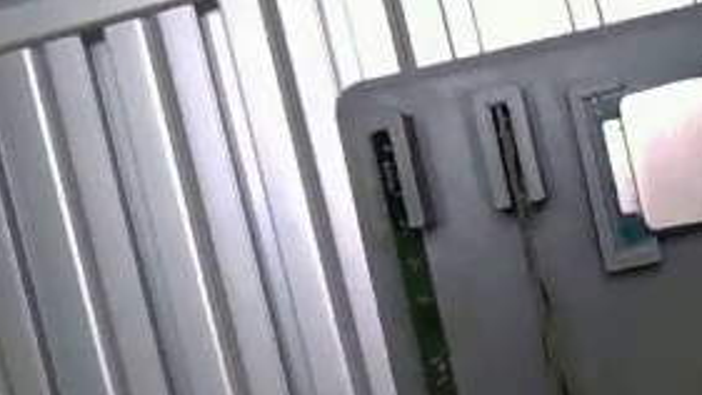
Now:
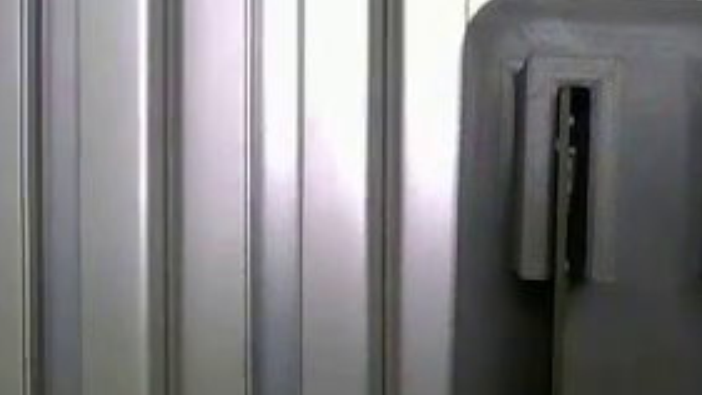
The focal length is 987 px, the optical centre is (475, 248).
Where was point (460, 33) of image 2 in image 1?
[334, 115]
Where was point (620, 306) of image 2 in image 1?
[455, 239]
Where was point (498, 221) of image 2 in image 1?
[379, 210]
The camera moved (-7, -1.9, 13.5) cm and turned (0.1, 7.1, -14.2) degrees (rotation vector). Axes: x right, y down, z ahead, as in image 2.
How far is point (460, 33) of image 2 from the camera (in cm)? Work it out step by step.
In image 1: (334, 115)
Lens distortion: small
With the camera's turn undone = (334, 115) rotated by (-0.1, -7.1, 14.2) degrees = (246, 67)
Shift in x = 246 - 460 = -214 px
Pixels from centre = 246 - 475 = -229 px
Depth = (focal length * move right - pixels from centre * move ahead) / shift = (987 * (-7) - (-229) * 13.5) / (-214) = (-6909 - (-3091.5)) / (-214) = -3817.5 / (-214) = 17.8 cm
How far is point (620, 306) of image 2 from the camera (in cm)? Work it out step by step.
In image 1: (455, 239)
Lens distortion: small
With the camera's turn undone = (455, 239) rotated by (-0.1, -7.1, 14.2) degrees = (336, 221)
Shift in x = 336 - 620 = -284 px
Pixels from centre = 336 - 475 = -139 px
Depth = (focal length * move right - pixels from centre * move ahead) / shift = (987 * (-7) - (-139) * 13.5) / (-284) = (-6909 - (-1876.5)) / (-284) = -5032.5 / (-284) = 17.7 cm
